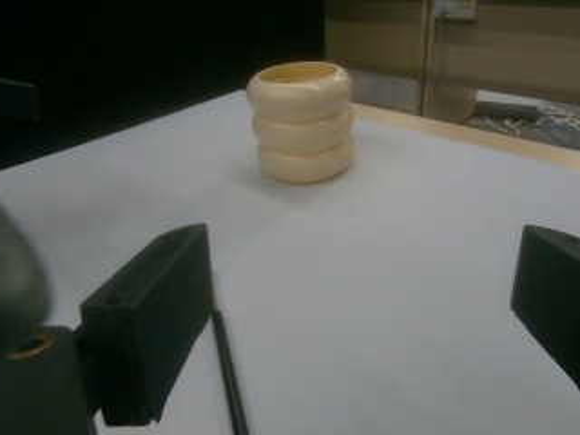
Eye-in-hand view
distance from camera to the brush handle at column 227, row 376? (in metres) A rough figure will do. Approx. 0.23 m
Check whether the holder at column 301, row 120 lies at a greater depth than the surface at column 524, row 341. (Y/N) Y
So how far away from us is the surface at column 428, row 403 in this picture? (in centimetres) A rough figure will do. Approx. 20 cm
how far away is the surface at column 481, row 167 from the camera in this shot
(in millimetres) Approx. 394 mm
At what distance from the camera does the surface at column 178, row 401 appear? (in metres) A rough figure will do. Approx. 0.22 m
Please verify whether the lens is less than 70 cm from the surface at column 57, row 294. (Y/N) Y
